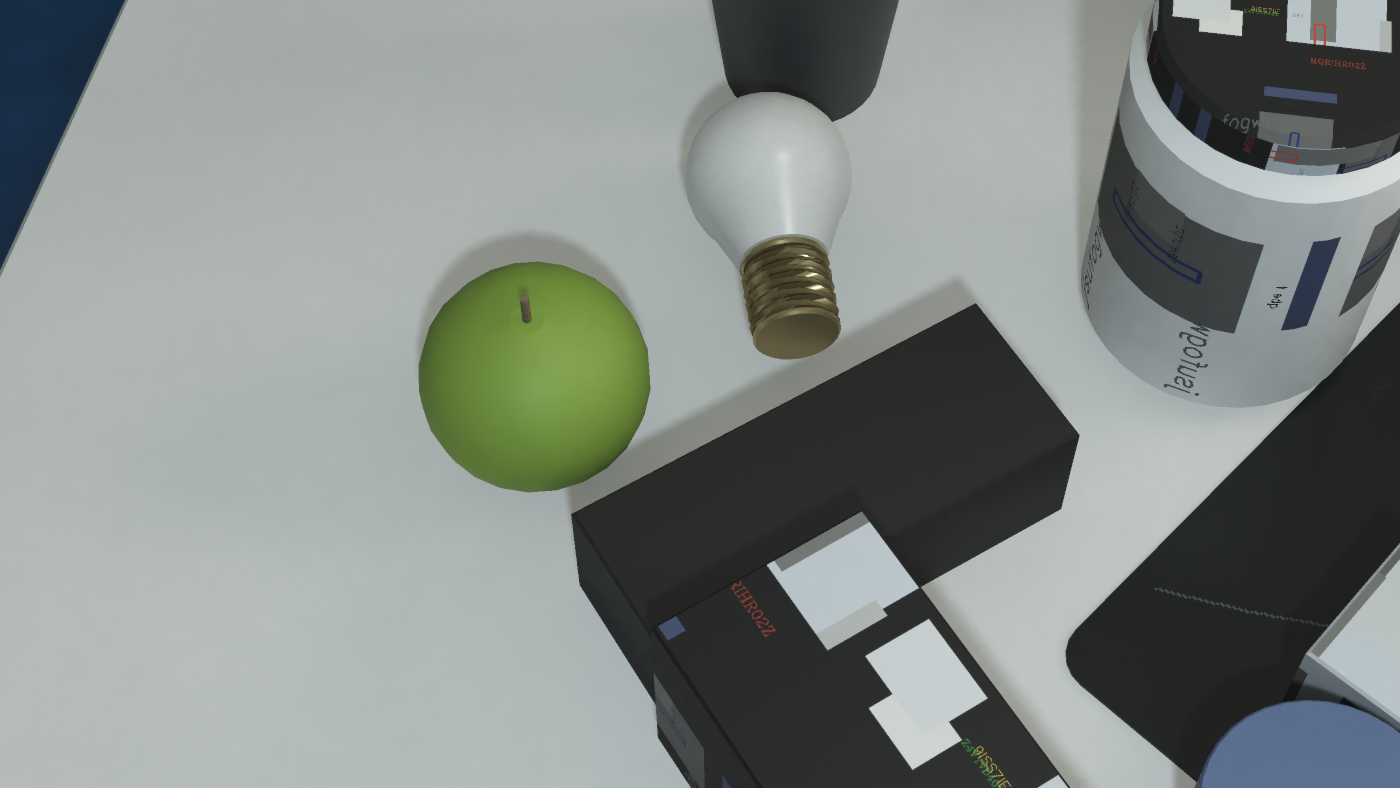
Note to self: check how much farther the surface at (429, 220) is from the camera than the surface at (802, 728). Answer: 160 mm
Estimate depth: the bulb at (775, 213). Answer: 670 mm
Find the distance between the block at (829, 457) and the camera. Answer: 625 mm
i need the depth for the surface at (137, 448) Answer: 679 mm
For my depth test, please say which of the surface at (995, 746) and the surface at (1012, 666) is the farther object. Answer: the surface at (1012, 666)
What's the distance to the surface at (606, 549) from the camera position? Answer: 612 mm
The surface at (809, 52) — depth? Answer: 697 mm
Give the 3D distance separating the block at (829, 457) and the surface at (1012, 666). Answer: 77 mm
